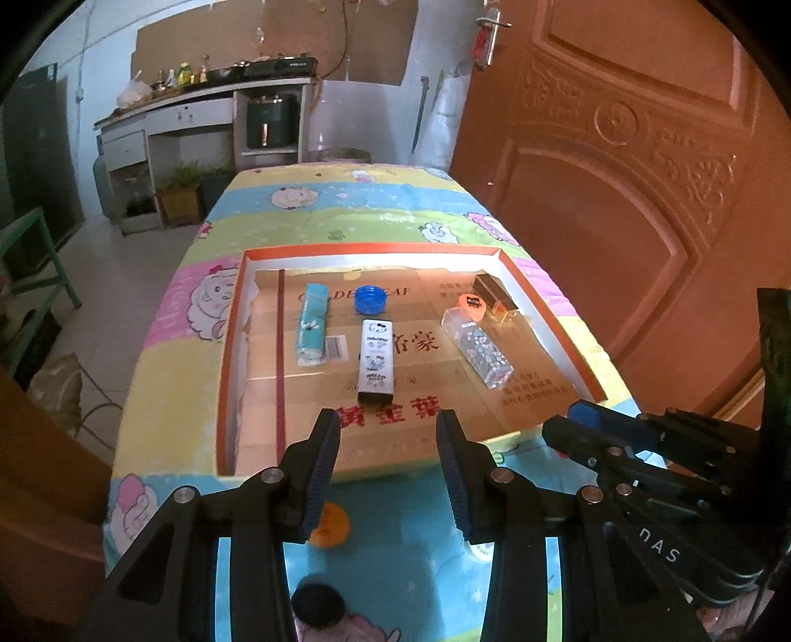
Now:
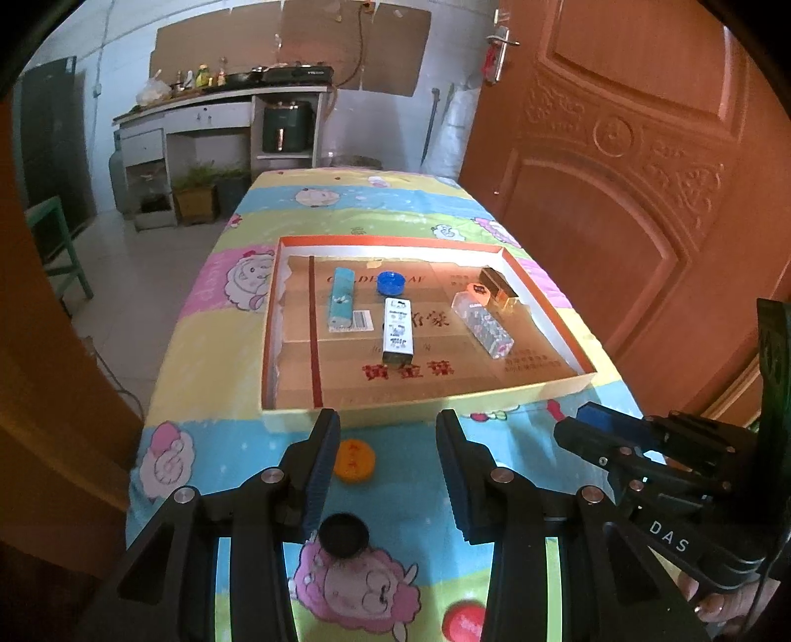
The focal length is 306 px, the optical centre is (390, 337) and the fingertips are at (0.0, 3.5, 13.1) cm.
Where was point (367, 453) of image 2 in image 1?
[340, 517]
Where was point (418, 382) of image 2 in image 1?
[400, 428]
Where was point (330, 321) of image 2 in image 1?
[300, 352]
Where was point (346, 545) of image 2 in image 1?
[320, 613]
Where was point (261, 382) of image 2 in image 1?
[217, 436]
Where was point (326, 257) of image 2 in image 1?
[297, 270]
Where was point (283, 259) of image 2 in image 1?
[249, 275]
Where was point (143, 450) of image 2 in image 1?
[112, 503]
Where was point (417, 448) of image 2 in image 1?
[398, 507]
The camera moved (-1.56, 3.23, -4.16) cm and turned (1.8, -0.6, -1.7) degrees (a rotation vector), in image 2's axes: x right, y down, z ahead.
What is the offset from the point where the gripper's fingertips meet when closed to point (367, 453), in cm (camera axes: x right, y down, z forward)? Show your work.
Match in image 1: (340, 517)
Lens distortion: too large to triangulate
Estimated depth ≈ 19.3 cm
Right of the camera ≈ -1.6 cm
Down from the camera ≈ 7.7 cm
From the fingertips = (right, down, depth) - fingertips = (-1.6, 7.7, 19.3) - (0.0, 3.5, 13.1) = (-1.6, 4.2, 6.2) cm
Would closing now pinch that exact spot? no
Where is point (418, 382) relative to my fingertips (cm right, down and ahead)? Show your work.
Match in image 1: (400, 428)
Lens distortion: small
Without the rotation = (400, 428) rotated by (-1.8, 0.6, 1.7) degrees = (400, 439)
Parallax in y = 439 - 382 = 57 px
Pixels from centre = 439 - 337 = 102 px
Depth = (focal length * move down - pixels from centre * move ahead) / parallax = (306 * 3.23 - 102 * (-4.16)) / 57 = (988.38 - (-424.32)) / 57 = 1412.7 / 57 = 24.8 cm
Right of the camera = (x - centre x) * depth / focal length = (418 - 390) * 24.8 / 306 = 2.3 cm
Down from the camera = (y - centre y) * depth / focal length = (382 - 337) * 24.8 / 306 = 3.6 cm
From the fingertips = (right, down, depth) - fingertips = (2.3, 3.6, 24.8) - (0.0, 3.5, 13.1) = (2.3, 0.1, 11.7) cm
Would closing now pinch that exact spot? no
